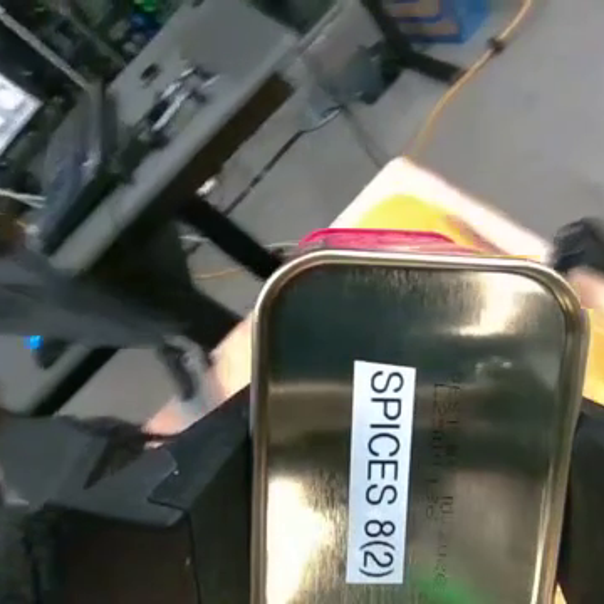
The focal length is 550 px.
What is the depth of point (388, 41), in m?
2.282
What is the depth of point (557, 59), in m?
1.760
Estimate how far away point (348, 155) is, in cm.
224.7
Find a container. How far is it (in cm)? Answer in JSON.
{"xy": [418, 346], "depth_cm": 7.7}
